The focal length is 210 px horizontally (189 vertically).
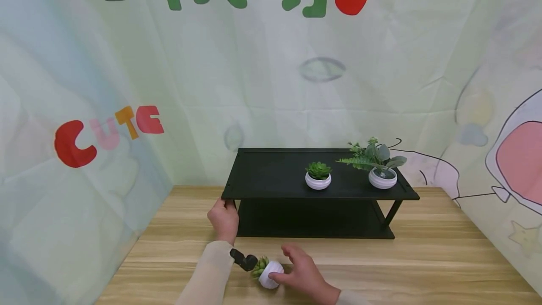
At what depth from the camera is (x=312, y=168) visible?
498mm

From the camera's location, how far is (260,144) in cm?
65.1

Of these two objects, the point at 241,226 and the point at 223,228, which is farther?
the point at 241,226

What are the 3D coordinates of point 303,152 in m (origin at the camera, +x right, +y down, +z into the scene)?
(0.072, -0.002, 0.632)

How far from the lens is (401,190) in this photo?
0.505m

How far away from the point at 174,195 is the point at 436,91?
888 millimetres

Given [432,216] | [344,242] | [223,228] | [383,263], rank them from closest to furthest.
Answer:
[223,228] < [383,263] < [344,242] < [432,216]

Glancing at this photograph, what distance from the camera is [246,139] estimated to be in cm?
64.9

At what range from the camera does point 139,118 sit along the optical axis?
0.589m

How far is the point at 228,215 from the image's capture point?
47.1 cm

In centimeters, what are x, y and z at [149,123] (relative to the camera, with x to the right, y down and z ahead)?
(-37.8, -9.5, 60.4)

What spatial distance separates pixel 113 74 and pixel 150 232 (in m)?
0.482

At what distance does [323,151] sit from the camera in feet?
2.093

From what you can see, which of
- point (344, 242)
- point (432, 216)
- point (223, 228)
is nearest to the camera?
point (223, 228)

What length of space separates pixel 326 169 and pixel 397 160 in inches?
6.05

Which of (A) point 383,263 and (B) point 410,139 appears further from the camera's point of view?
(B) point 410,139

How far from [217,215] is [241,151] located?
0.790 feet

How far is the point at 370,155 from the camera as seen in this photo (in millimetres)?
500

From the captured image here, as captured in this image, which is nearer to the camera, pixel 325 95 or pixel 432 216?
pixel 325 95

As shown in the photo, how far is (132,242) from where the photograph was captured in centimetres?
57.1

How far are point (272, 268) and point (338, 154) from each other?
381 millimetres

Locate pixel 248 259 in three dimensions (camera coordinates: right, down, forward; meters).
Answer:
(-0.063, 0.244, 0.426)

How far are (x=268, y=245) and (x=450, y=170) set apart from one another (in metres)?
0.649
